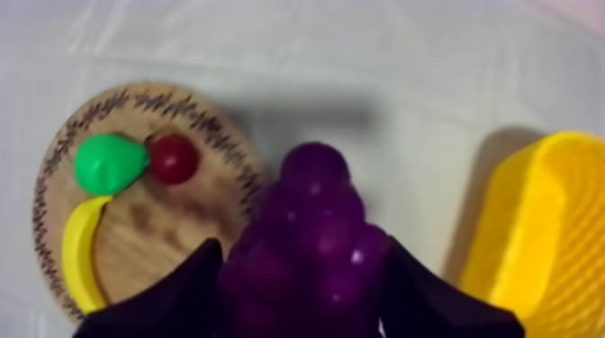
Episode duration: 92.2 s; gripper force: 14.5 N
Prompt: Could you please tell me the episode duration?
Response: 92.2 s

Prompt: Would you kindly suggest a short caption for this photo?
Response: Gripper holding purple grapes near a wooden board

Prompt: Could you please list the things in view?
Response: Toy grapes, banana, green pear-like fruit, red fruit, round wooden board, yellow basket, gripper jaws

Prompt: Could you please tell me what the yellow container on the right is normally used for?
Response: Holding or carrying things

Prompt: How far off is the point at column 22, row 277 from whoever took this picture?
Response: 0.329 metres.

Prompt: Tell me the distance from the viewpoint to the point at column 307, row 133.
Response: 0.343 metres.

